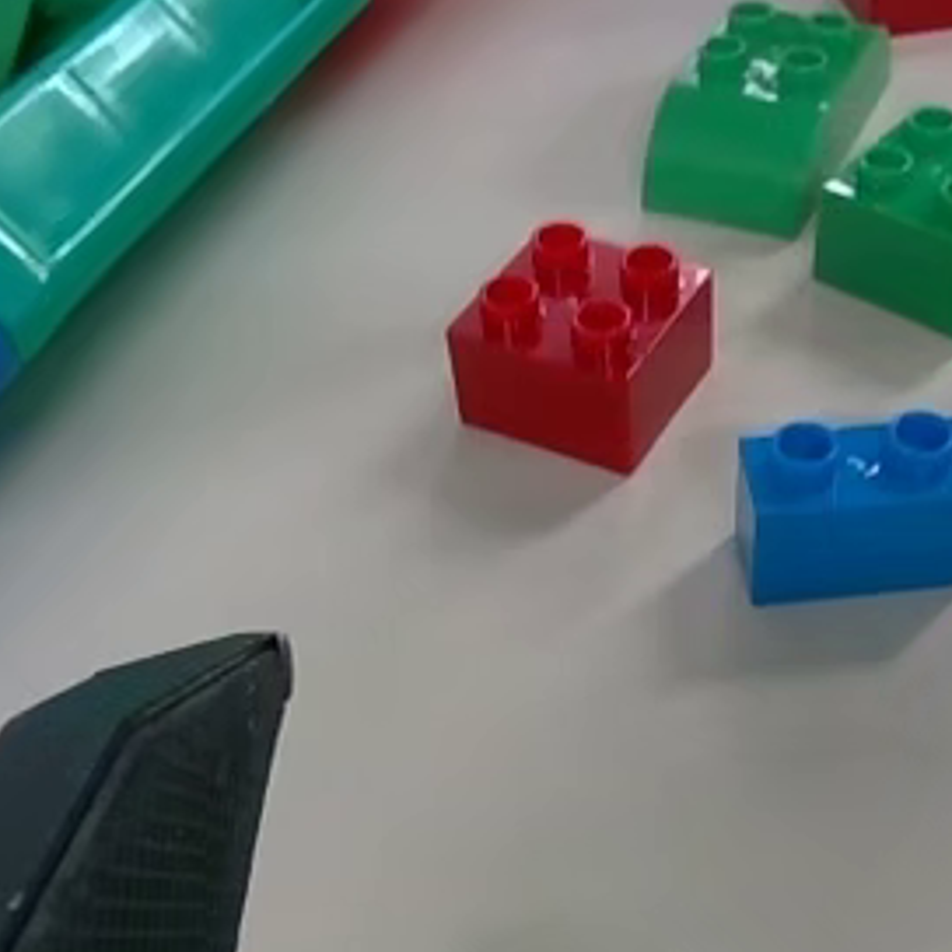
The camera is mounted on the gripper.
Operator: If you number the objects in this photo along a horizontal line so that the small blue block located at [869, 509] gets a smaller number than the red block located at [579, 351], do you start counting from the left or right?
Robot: Right.
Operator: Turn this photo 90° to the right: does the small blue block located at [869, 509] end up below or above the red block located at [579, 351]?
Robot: Below.
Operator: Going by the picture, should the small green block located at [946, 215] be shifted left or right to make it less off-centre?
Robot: Left.
